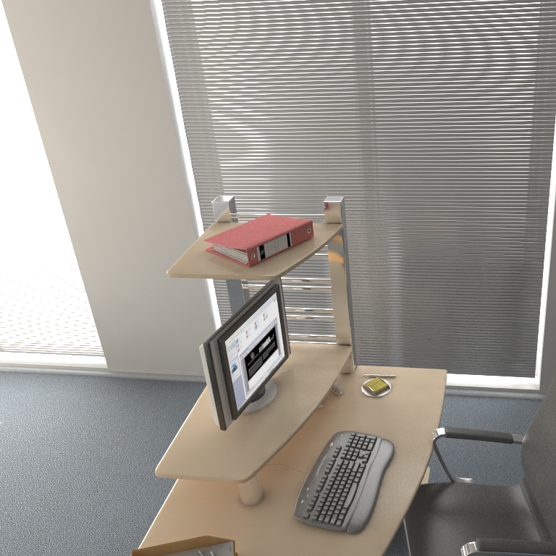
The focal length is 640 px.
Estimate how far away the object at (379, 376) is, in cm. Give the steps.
Opposite edges: (363, 375), (395, 376)
Actual size ≈ 14.8 cm
Size in the image = √((395 - 363)² + (376 - 375)²) = 32 px
Distance = focal length · actual size / size in the image = 640 · 14.8 / 32 = 296.0 cm
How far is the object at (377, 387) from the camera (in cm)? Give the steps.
Opposite edges: (361, 387), (390, 387)
Actual size ≈ 13.0 cm
Size in the image = 390 - 361 = 29 px
Distance = focal length · actual size / size in the image = 640 · 13.0 / 29 = 286.9 cm
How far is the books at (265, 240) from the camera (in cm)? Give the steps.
Opposite edges: (221, 255), (307, 219)
Actual size ≈ 35.2 cm
Size in the image = √((307 - 221)² + (255 - 219)²) = 93 px
Distance = focal length · actual size / size in the image = 640 · 35.2 / 93 = 242.2 cm
